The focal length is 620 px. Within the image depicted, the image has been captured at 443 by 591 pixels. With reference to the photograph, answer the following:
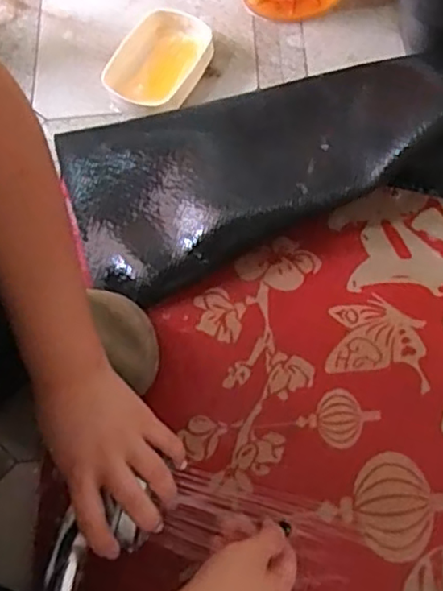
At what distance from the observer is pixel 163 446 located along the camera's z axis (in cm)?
47.1

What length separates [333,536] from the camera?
49.6 cm

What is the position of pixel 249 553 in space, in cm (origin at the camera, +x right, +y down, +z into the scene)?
(2.1, 17.8, 43.8)

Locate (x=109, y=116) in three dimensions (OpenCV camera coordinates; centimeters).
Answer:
(-11.8, -19.6, 68.4)

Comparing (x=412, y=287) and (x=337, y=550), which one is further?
(x=412, y=287)

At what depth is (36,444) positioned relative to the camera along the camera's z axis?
56.8cm

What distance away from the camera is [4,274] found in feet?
1.347

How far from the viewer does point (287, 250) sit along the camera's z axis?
1.937 ft

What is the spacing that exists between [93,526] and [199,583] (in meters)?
0.095

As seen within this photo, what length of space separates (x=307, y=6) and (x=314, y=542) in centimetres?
56.6

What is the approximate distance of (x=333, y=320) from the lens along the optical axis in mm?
564

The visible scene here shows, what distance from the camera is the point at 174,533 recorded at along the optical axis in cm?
48.4

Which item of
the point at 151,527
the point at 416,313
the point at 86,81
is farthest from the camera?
the point at 86,81

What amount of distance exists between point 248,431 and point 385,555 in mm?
149

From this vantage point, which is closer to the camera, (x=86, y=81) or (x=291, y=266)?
(x=291, y=266)

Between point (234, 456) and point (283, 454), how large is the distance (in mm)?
42

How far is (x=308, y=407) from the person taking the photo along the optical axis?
541mm

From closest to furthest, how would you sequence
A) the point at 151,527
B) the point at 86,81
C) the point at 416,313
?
the point at 151,527
the point at 416,313
the point at 86,81

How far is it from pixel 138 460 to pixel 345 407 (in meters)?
0.185

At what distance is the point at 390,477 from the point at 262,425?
11.6cm

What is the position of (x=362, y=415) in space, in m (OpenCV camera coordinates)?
(0.125, 0.104, 0.531)

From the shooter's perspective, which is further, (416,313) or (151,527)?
(416,313)

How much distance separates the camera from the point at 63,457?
0.455m
